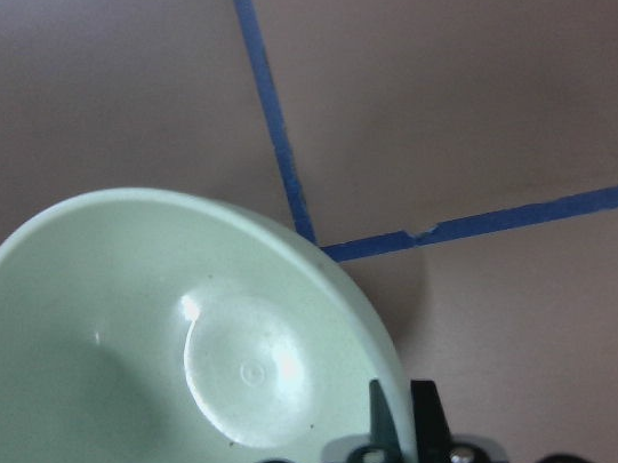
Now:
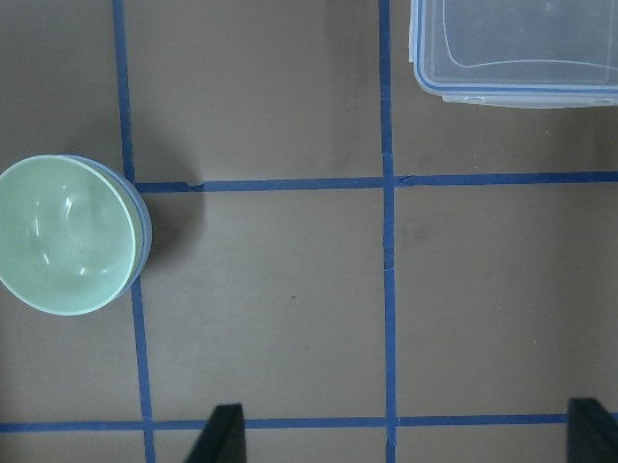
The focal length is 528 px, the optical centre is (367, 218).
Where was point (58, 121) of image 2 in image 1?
[182, 170]
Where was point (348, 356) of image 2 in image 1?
out of view
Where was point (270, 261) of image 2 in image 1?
[592, 354]
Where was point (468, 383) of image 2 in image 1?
out of view
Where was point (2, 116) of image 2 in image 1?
[104, 180]
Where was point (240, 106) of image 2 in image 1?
[483, 66]
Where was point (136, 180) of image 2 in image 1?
[320, 242]
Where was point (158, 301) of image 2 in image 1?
hidden
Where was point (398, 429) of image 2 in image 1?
out of view
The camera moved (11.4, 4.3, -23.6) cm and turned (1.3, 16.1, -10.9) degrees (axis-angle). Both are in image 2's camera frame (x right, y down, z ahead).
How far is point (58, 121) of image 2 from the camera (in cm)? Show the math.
Same point in image 1: (182, 170)
Lens distortion: small
With the camera's turn undone = (182, 170) rotated by (-1.3, -16.1, 10.9) degrees = (8, 121)
Parallax in x = 8 - 58 = -50 px
Pixels from centre = 8 - 367 = -359 px
Depth = (focal length × move right - pixels from centre × move ahead) / parallax = (528 × 11.4 - (-359) × (-23.6)) / (-50) = (6019.2 - 8472.4) / (-50) = -2453.2 / (-50) = 49.1 cm
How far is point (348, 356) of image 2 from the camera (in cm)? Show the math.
Same point in image 1: out of view, so can't triangulate
Depth by eye ≈ 52.1 cm
